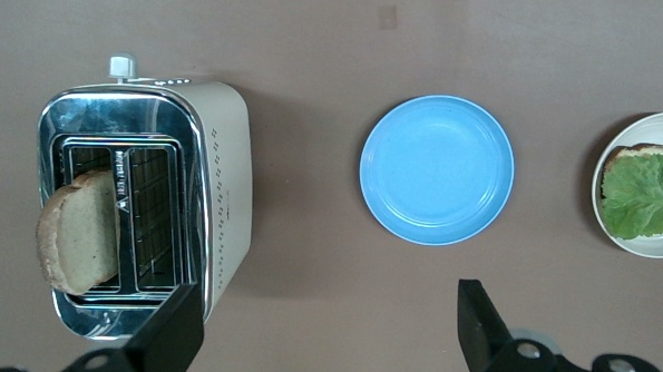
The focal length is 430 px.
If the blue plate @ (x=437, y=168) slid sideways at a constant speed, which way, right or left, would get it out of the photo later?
left
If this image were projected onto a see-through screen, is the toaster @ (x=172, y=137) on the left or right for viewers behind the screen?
right
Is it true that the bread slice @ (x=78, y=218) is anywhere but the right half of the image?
yes
